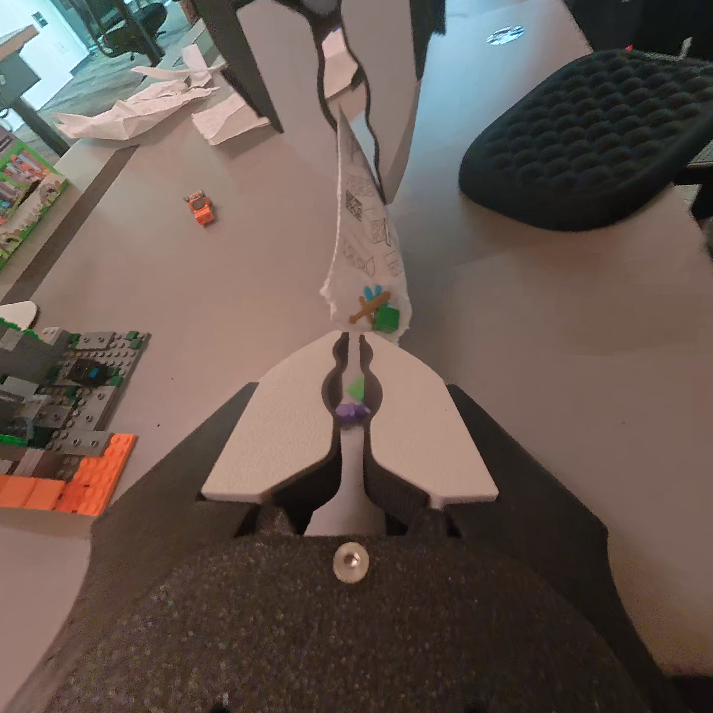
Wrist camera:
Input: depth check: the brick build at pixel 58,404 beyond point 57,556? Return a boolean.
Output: True
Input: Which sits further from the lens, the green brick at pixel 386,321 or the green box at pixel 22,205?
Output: The green box.
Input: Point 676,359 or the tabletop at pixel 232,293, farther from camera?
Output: The tabletop at pixel 232,293.
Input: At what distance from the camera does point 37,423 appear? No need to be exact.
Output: Approx. 219 mm.
